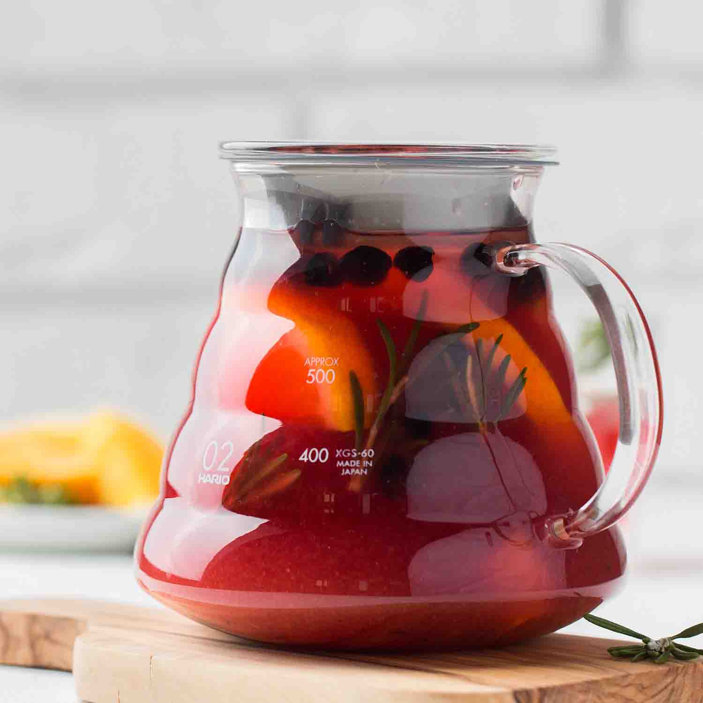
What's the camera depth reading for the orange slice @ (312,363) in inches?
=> 20.9 inches
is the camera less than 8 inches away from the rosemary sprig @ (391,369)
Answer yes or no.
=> no
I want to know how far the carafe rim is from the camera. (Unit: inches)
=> 20.8 inches
